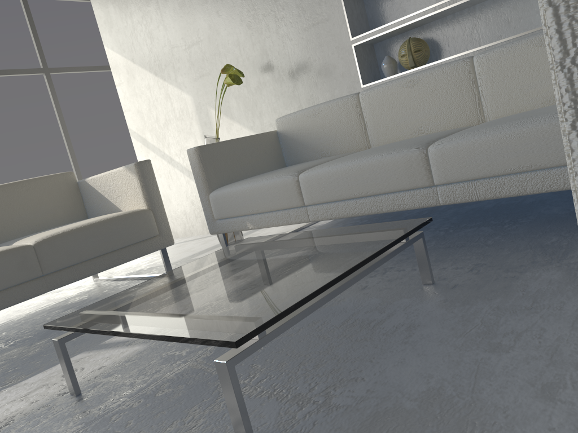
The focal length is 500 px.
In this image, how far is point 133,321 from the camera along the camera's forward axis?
1.08 meters

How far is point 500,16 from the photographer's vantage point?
7.79 ft

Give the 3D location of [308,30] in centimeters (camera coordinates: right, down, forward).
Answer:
(11, -104, 280)

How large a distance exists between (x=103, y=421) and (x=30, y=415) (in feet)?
0.88

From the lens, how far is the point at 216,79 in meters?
3.34

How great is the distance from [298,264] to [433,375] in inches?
16.6

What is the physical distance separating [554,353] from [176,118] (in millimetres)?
3242

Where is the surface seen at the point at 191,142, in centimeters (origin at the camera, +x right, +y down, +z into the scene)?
(-72, -54, 367)

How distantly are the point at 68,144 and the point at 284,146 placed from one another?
9.36ft

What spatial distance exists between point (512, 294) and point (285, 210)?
112 cm

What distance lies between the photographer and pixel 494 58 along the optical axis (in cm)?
202

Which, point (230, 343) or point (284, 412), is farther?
point (284, 412)

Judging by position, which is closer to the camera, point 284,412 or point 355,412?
point 355,412

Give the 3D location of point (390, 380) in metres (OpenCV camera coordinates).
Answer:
(0.19, 0.31, 0.94)

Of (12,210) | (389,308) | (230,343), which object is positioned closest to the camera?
(230,343)

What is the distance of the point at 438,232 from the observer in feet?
6.56

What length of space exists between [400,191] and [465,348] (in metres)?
0.87

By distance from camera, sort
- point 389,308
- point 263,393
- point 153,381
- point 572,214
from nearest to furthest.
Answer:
point 263,393 → point 153,381 → point 389,308 → point 572,214

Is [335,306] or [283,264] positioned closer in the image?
[283,264]

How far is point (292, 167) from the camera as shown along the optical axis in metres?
2.28

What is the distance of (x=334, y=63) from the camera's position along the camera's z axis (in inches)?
108

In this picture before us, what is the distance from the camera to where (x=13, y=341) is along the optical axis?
2.00 metres

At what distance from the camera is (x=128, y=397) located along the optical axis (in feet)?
3.84
